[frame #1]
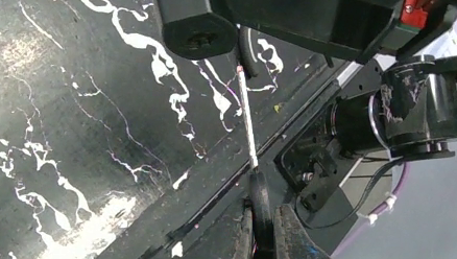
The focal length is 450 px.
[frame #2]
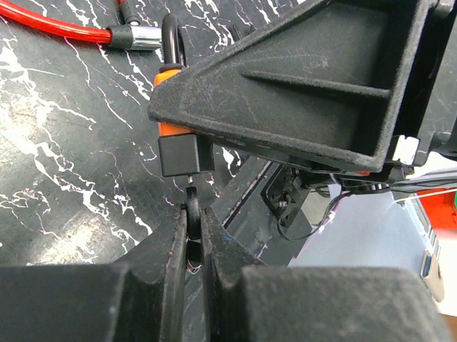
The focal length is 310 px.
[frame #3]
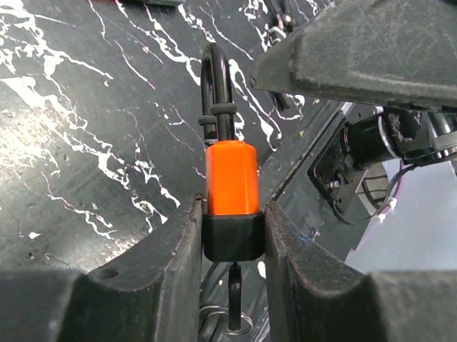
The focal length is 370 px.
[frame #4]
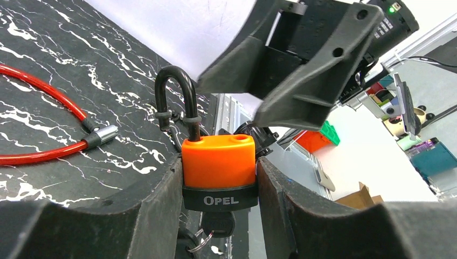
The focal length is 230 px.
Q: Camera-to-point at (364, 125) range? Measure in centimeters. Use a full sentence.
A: Relative to the camera, the point at (364, 125) sits at a depth of 270.9 centimetres.
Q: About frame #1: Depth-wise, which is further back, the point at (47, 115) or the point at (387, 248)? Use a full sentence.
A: Depth comparison of the point at (47, 115) and the point at (387, 248): the farther is the point at (387, 248).
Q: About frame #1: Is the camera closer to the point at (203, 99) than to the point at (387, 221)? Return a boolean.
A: true
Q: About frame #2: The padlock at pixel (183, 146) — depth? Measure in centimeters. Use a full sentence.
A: The range from the camera to the padlock at pixel (183, 146) is 11.6 centimetres.
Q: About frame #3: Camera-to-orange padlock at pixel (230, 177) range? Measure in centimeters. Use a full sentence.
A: Relative to the camera, the orange padlock at pixel (230, 177) sits at a depth of 12.9 centimetres.
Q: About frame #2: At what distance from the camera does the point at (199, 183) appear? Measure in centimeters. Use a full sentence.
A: The point at (199, 183) is at a depth of 36.6 centimetres.
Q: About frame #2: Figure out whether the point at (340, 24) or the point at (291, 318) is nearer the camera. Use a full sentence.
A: Depth-wise, of the point at (291, 318) and the point at (340, 24), the nearer is the point at (291, 318).
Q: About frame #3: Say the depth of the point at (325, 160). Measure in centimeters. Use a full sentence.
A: The z-distance from the camera to the point at (325, 160) is 44.6 centimetres.
